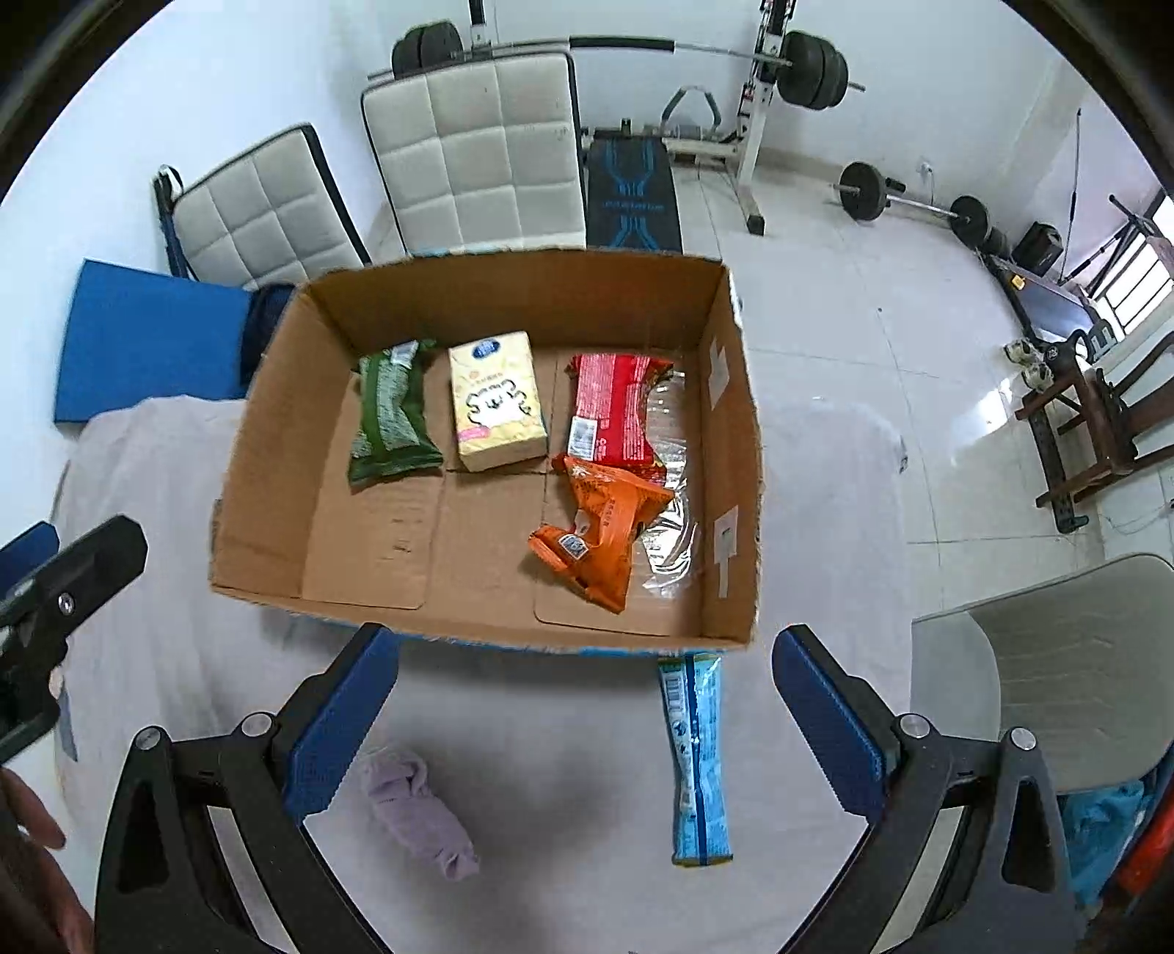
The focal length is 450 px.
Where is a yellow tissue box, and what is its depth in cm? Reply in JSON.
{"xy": [497, 401], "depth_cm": 30.7}
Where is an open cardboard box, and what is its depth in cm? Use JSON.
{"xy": [265, 441], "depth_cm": 27.0}
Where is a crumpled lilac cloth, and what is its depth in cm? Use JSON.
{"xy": [419, 808], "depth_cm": 25.1}
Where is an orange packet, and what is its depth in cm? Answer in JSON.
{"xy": [602, 529], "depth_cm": 27.2}
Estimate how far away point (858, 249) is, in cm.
138.6
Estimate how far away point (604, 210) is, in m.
1.192
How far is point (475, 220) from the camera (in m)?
0.784
